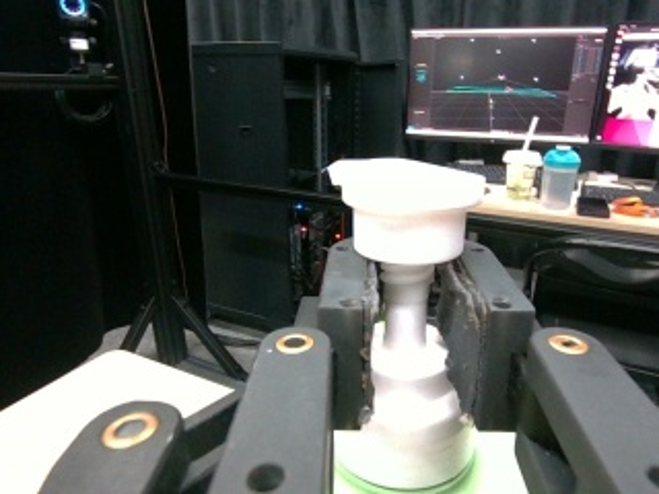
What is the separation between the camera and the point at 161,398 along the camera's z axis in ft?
2.140

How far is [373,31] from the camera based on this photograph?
2035 millimetres

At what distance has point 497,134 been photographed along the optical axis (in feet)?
4.815

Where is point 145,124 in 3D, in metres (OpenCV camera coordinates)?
(-0.583, -0.391, 1.478)

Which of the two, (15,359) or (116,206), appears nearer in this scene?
(15,359)

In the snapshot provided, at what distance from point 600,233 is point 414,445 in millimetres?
1099

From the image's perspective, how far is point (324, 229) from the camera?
2.178m

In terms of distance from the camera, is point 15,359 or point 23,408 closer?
point 23,408

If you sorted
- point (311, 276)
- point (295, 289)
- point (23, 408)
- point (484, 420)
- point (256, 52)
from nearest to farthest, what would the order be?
point (484, 420), point (23, 408), point (256, 52), point (295, 289), point (311, 276)

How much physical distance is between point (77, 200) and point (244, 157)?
55.8cm

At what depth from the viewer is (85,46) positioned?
1352mm

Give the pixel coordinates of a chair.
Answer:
(643, 299)

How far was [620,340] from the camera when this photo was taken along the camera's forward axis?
1.090 metres

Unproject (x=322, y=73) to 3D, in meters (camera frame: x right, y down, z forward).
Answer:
(-0.029, -0.791, 2.040)

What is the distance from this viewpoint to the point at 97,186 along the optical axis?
1.573 m

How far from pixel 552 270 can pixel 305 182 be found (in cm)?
131.4

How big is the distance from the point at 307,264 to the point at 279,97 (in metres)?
0.792

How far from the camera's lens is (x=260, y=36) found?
232.4 cm
